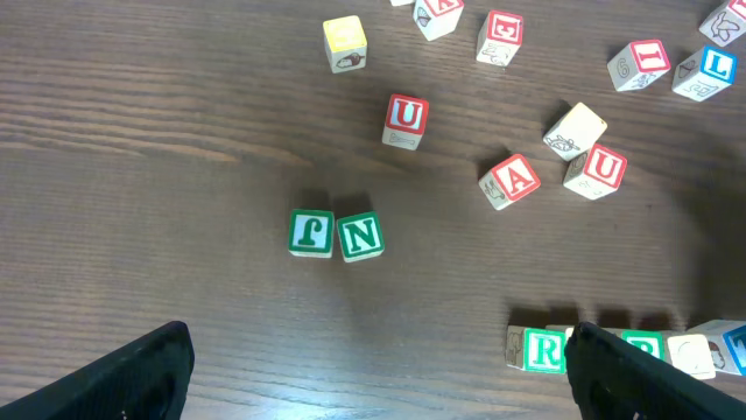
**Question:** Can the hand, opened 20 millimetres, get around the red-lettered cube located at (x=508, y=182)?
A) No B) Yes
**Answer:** A

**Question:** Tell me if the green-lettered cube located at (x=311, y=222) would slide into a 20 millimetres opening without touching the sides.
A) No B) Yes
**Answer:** A

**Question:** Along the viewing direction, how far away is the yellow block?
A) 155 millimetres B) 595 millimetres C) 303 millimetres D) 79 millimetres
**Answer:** C

